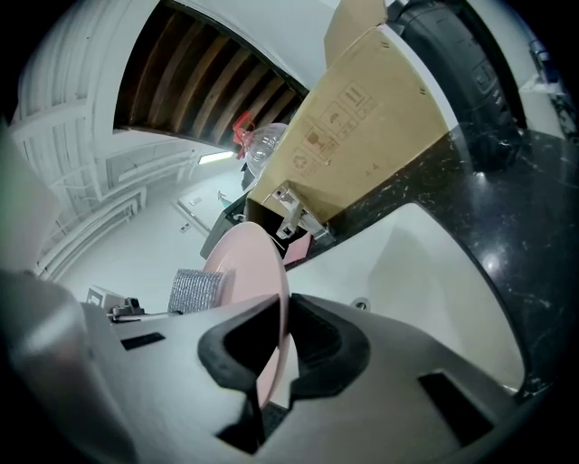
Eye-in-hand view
1. What's the camera depth reading for point (349, 323)? Report lengths in cm. Leave out the unit.
6
2. How far does the camera sit from point (278, 193)? Report lengths in cm. Leave out the unit.
33
3. Please estimate how far point (317, 205) lies from point (282, 100). Report lengths in cm. Leave out the unit.
206
4. Distance of point (351, 142) from the lens? Report lengths in cm. Leave out the unit.
26
5. From the camera, how far is point (317, 205)? Report lengths in cm. Leave out the unit.
38
6. depth check: point (343, 144) beyond point (179, 255)? Reply YES or NO.
NO
7. What's the camera's distance to point (282, 100)? Report lengths in cm. Leave out the unit.
150
8. What is the direct line distance between point (278, 193) and point (343, 144)? Report lengths in cm. Leave out the unit.
19
